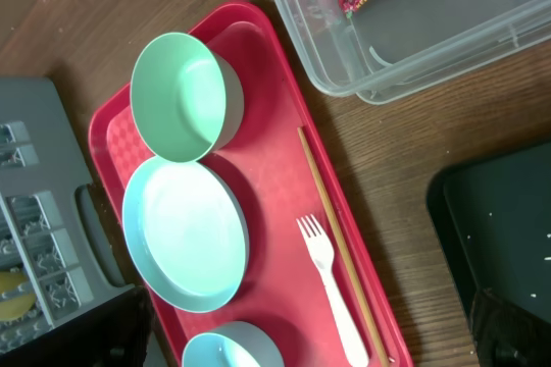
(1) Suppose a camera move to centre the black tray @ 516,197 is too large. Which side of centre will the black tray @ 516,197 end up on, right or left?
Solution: left
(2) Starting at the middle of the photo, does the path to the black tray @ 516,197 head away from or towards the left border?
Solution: away from
